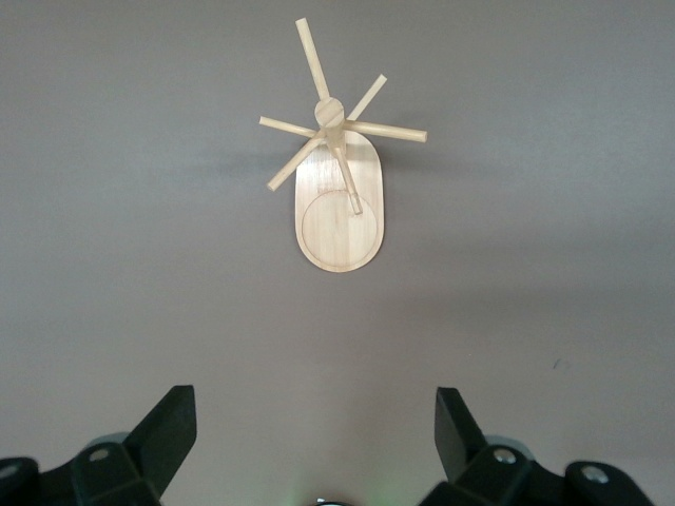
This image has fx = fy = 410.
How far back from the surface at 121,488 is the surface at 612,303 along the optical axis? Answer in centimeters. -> 57.3 centimetres
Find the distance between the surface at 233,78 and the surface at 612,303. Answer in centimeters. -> 69.9 centimetres
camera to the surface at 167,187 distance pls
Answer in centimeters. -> 64.7 centimetres
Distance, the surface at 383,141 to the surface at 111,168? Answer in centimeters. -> 43.2 centimetres
